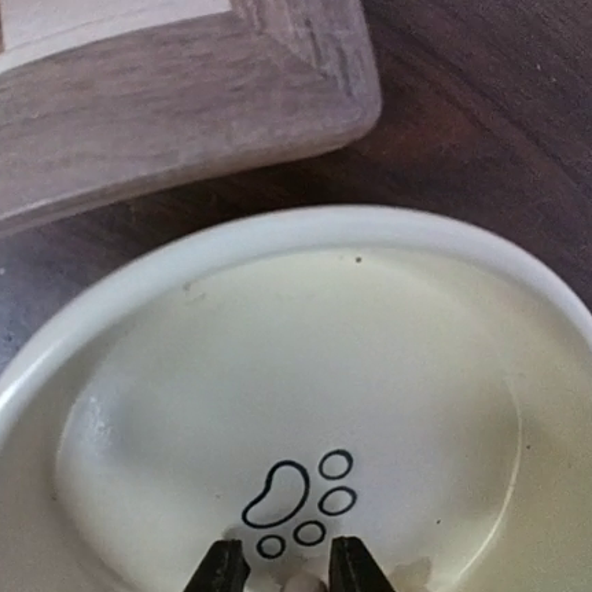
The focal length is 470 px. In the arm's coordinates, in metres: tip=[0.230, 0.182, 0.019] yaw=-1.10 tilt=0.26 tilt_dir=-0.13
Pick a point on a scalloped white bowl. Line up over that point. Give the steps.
Scalloped white bowl: at (290, 379)
Spot straight below the gripper: (285, 552)
Error right in the image ~ 0.002 m
Error up in the image ~ 0.043 m
Image right, in the arm's axes = (cos(yaw), sin(yaw)) = (cos(-1.10), sin(-1.10)) = (0.454, -0.891)
Image up, in the arm's axes = (-sin(yaw), cos(yaw)) = (0.891, 0.454)
Move = error right * image right + error up * image up = 0.002 * (0.454, -0.891) + 0.043 * (0.891, 0.454) = (0.039, 0.018) m
New position = tip + move = (0.230, 0.182) + (0.039, 0.018) = (0.269, 0.200) m
Length of the move = sqrt(0.039**2 + 0.018**2) = 0.043 m
Already lined up (within 0.02 m)? 0.043 >= 0.02, so no
